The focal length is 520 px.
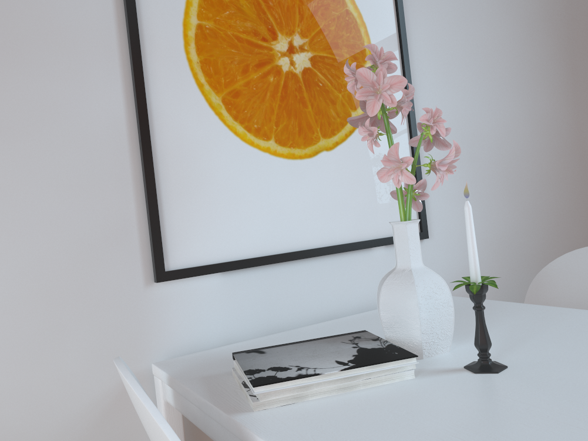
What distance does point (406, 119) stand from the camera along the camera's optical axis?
4.91 ft

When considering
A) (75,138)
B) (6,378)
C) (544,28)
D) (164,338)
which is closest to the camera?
(6,378)

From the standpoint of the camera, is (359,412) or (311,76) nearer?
(359,412)

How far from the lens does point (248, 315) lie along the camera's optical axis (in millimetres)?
1222

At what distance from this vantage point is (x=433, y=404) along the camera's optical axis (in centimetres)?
71

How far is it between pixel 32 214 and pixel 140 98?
32 cm

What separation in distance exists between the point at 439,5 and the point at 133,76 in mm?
1002

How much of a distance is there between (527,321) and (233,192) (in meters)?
0.69

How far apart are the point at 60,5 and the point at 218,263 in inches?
24.7

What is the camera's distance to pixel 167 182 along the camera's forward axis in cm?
112

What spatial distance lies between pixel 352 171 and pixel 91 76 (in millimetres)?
680

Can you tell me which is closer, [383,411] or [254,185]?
[383,411]

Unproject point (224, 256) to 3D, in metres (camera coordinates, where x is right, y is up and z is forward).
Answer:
(-0.16, -0.08, 1.19)

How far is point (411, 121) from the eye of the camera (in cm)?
150

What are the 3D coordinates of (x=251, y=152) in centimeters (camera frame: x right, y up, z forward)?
(-10, 16, 123)

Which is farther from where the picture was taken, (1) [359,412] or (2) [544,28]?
(2) [544,28]

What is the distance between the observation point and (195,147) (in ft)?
3.81

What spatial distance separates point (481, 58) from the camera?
5.55ft

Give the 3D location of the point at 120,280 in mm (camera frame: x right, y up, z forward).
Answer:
(-360, -126, 1073)

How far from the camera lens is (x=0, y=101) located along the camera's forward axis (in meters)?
0.97

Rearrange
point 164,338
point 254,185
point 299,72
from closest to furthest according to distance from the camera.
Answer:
point 164,338
point 254,185
point 299,72

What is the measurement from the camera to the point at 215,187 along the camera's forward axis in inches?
46.5

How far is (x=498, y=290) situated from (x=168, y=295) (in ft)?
3.54
